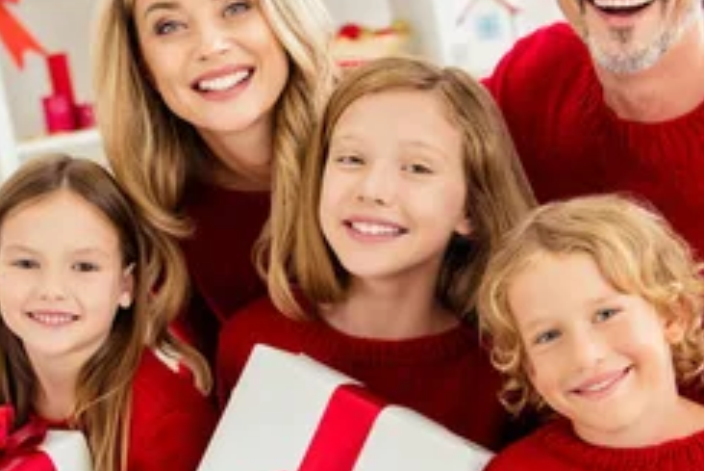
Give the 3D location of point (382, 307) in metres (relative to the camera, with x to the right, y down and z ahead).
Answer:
(0.03, 0.08, 1.73)

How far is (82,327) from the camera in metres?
1.78

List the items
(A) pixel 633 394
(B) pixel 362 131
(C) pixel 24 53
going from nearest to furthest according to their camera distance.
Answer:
(A) pixel 633 394
(B) pixel 362 131
(C) pixel 24 53

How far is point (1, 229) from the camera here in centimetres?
183

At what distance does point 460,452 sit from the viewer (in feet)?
4.73

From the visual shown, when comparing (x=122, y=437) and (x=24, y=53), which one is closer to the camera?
(x=122, y=437)

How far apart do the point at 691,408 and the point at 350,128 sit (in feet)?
1.59

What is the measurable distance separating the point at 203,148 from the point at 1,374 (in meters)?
0.40

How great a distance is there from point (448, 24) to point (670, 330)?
3000mm

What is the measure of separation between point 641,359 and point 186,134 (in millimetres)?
824

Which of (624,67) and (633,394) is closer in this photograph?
(633,394)

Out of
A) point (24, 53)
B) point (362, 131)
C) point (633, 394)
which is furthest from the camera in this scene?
point (24, 53)

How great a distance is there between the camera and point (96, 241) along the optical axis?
1809mm

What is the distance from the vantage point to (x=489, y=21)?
14.4 ft

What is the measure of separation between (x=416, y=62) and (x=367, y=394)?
428 mm

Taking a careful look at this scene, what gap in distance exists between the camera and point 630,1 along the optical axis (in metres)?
1.66

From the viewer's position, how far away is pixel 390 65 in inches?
68.6

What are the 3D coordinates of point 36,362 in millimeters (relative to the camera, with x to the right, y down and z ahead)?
(-374, 151, 1849)

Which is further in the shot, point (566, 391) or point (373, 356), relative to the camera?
point (373, 356)

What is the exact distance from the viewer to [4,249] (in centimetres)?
181

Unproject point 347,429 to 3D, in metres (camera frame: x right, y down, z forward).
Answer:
(0.00, 0.19, 1.48)

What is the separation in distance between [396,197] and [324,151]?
0.56 ft

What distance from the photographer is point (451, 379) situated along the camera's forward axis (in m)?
1.67
